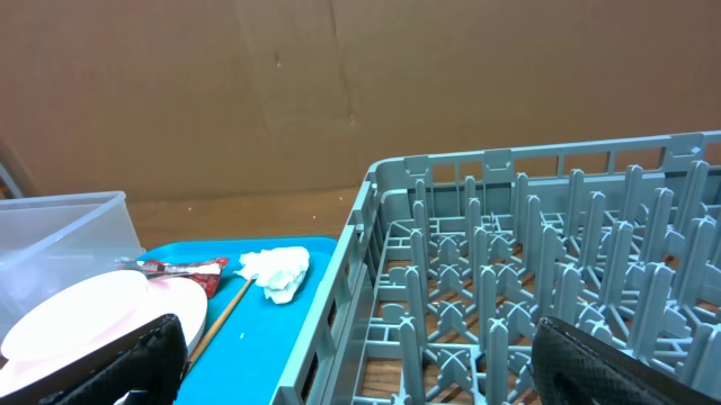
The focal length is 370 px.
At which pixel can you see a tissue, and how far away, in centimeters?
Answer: x=276, y=270, 38.8 cm
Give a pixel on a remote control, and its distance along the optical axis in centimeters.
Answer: not in this picture
